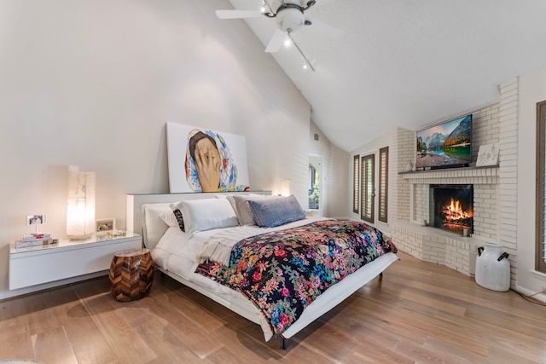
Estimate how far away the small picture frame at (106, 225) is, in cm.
303.1
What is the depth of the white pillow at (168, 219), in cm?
304.1
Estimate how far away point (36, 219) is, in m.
2.588
